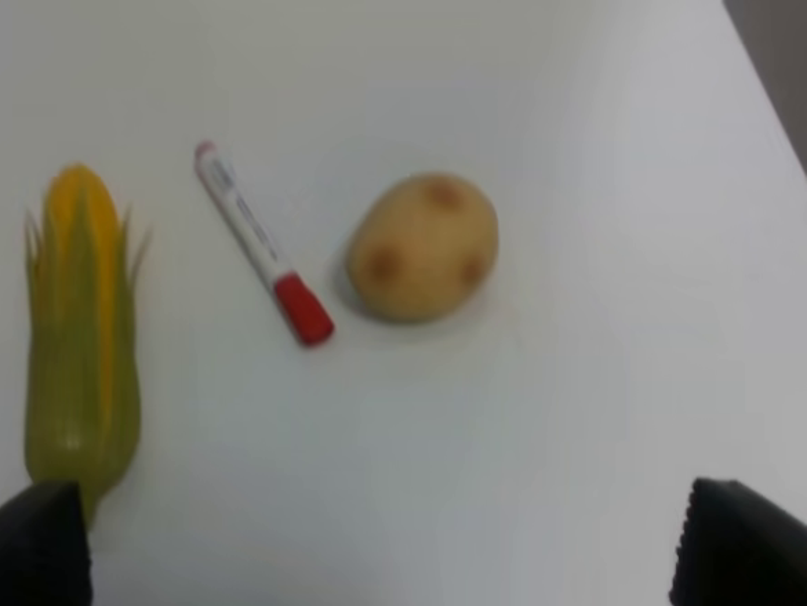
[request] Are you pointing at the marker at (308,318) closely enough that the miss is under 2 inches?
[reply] no
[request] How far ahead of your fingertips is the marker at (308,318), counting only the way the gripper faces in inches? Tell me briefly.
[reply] About 10.9 inches, forward only.
